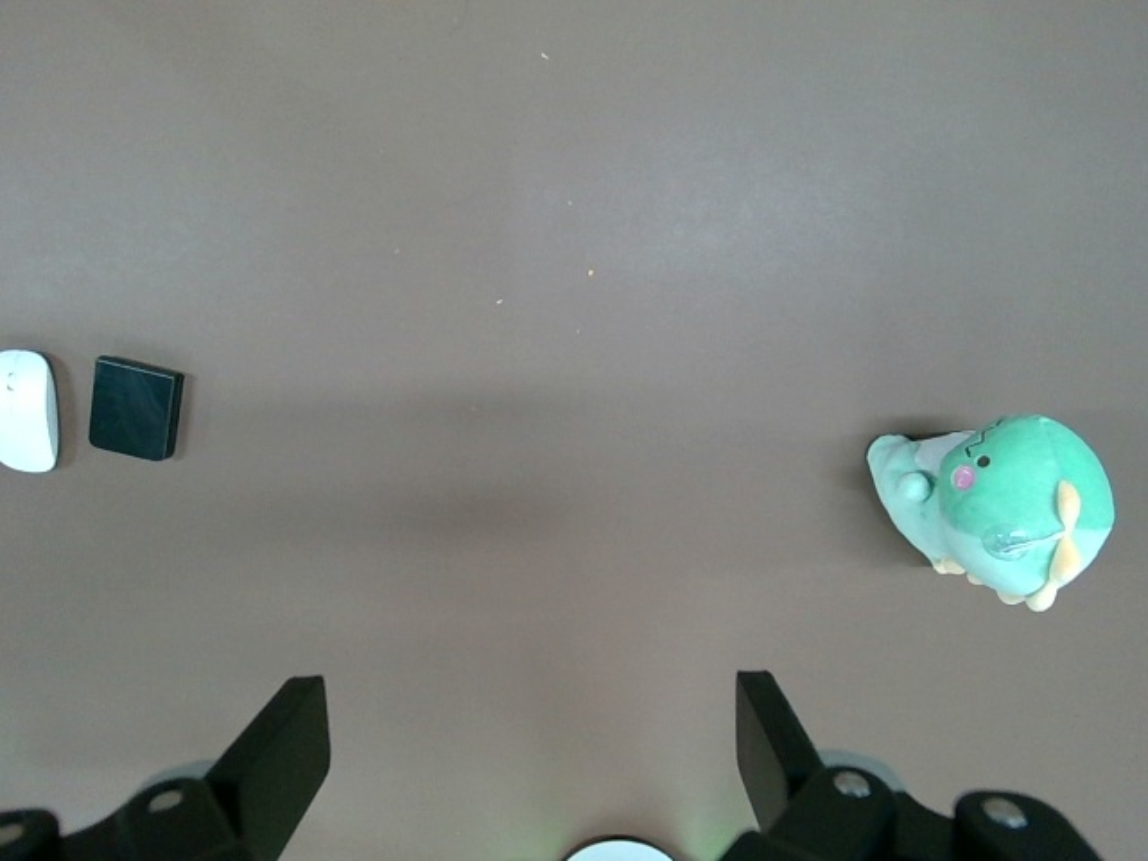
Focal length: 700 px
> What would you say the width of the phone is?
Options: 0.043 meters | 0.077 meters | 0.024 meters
0.077 meters
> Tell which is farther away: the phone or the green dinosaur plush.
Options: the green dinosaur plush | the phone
the phone
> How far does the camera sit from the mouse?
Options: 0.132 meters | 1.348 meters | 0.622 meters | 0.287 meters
0.622 meters
